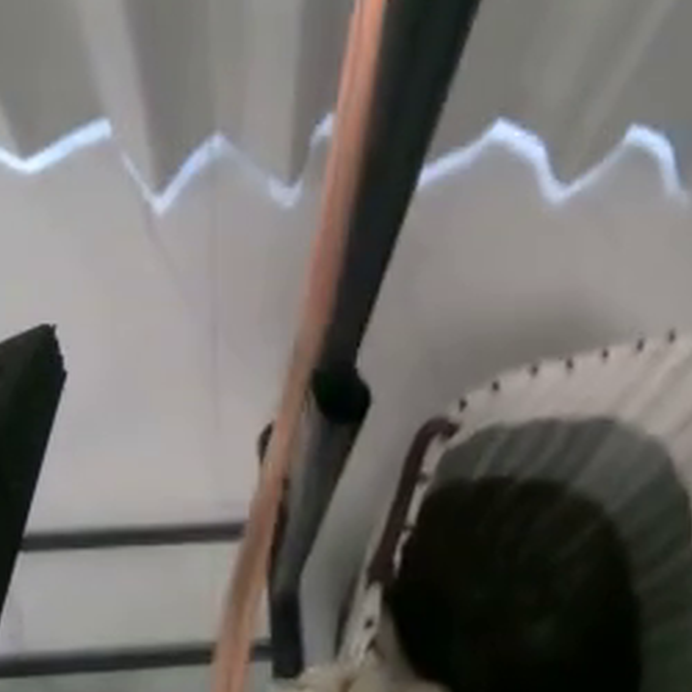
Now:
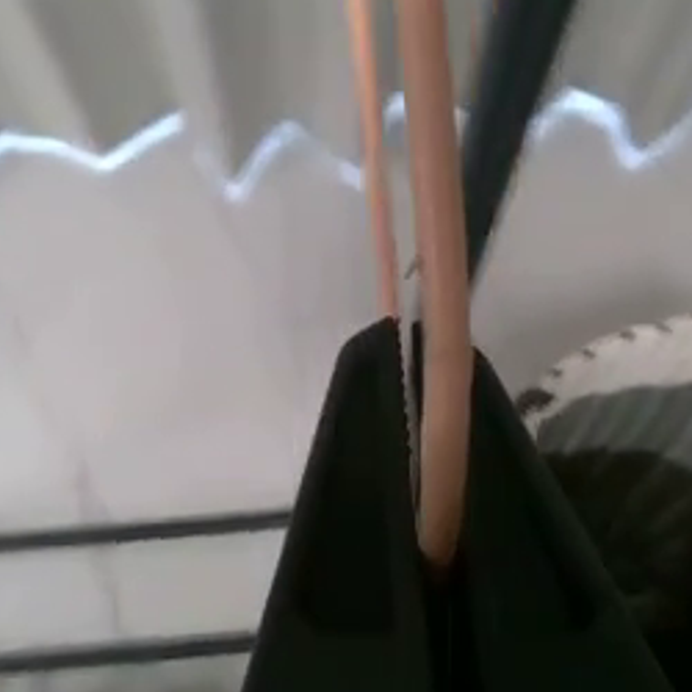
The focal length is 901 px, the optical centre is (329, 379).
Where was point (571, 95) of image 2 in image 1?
[497, 127]
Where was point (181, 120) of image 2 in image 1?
[108, 127]
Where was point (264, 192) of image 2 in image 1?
[190, 204]
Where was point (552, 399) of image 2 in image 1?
[458, 429]
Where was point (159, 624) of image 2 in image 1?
[58, 638]
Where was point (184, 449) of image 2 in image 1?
[94, 460]
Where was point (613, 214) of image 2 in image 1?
[533, 246]
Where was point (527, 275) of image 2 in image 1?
[447, 301]
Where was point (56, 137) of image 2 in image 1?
out of view
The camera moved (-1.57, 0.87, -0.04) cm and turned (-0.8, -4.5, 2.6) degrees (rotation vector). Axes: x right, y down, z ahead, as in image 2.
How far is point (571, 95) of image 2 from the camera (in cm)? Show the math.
In image 1: (497, 127)
Lens distortion: small
Corrected for the turn = (497, 127) rotated by (0.8, 4.5, -2.6) degrees = (560, 100)
Disparity in x = 560 - 571 = -11 px
Pixels from centre = 560 - 329 = 231 px
Depth = (focal length * move right - pixels from centre * move ahead) / disparity = (901 * (-1.57) - 231 * (-0.04)) / (-11) = (-1414.57 - (-9.24)) / (-11) = -1405.33 / (-11) = 127.8 cm
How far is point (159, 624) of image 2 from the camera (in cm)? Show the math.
In image 1: (58, 638)
Lens distortion: small
Corrected for the turn = (58, 638) rotated by (0.8, 4.5, -2.6) degrees = (146, 630)
Disparity in x = 146 - 159 = -13 px
Pixels from centre = 146 - 329 = -183 px
Depth = (focal length * move right - pixels from centre * move ahead) / disparity = (901 * (-1.57) - (-183) * (-0.04)) / (-13) = (-1414.57 - 7.32) / (-13) = -1421.89 / (-13) = 109.4 cm
